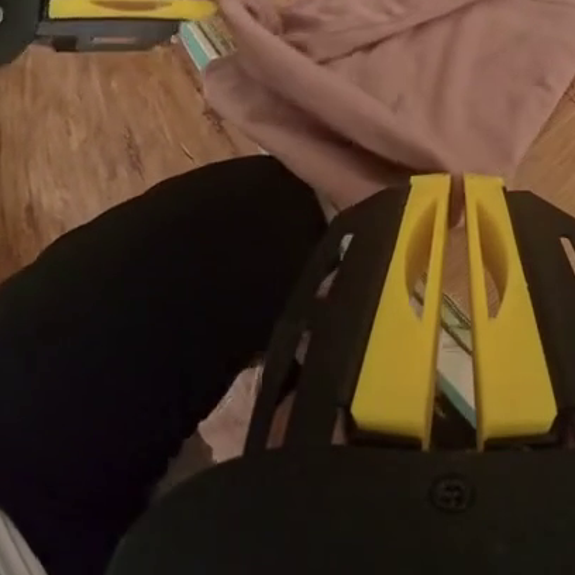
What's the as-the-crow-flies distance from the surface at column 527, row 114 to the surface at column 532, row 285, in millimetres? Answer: 202 millimetres
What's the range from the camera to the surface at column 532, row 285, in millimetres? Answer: 71 millimetres
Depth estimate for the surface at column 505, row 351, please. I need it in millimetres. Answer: 65 millimetres
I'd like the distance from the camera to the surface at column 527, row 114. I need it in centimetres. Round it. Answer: 20 centimetres
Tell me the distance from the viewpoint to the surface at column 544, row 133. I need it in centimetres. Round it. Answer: 20 centimetres
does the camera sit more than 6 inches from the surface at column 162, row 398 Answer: yep
